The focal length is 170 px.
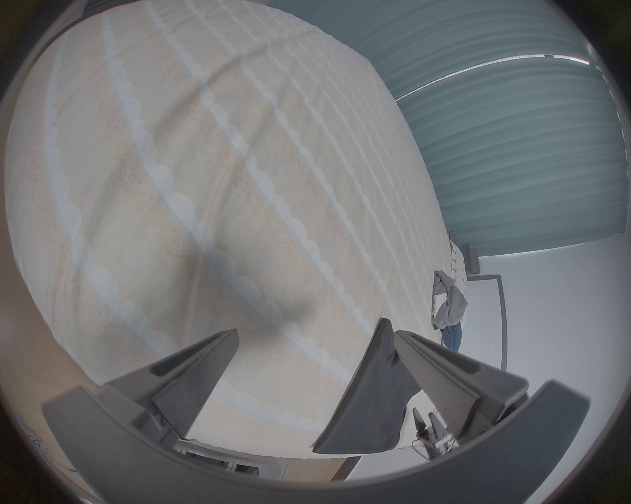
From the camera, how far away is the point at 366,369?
0.206m

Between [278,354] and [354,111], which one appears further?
[354,111]

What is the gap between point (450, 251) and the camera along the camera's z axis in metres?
1.176

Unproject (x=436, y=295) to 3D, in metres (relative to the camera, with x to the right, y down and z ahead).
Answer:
(0.453, 0.160, 0.541)

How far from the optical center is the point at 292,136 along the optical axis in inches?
7.00

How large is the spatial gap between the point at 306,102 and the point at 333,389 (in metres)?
0.396

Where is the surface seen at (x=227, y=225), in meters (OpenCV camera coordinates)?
(-0.068, -0.021, 0.124)

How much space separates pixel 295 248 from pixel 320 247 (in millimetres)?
35

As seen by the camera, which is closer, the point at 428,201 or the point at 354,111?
the point at 354,111

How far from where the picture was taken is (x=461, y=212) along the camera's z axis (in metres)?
1.232

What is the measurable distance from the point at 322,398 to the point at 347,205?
0.252 metres

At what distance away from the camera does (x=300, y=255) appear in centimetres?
17.0

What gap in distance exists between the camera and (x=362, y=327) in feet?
0.748

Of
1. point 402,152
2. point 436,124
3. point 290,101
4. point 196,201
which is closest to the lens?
point 196,201

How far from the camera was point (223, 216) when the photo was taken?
0.401ft

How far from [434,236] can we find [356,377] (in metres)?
0.752

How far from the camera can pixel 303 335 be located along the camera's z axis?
0.522 feet

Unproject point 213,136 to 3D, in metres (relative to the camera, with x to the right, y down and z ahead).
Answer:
(-0.088, -0.102, 0.117)

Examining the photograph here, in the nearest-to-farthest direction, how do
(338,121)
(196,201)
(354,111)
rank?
(196,201), (338,121), (354,111)

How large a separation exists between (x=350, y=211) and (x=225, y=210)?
16.8 cm

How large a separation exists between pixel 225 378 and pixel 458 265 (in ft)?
5.023

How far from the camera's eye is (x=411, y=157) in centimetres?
64.0

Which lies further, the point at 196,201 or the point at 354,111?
the point at 354,111
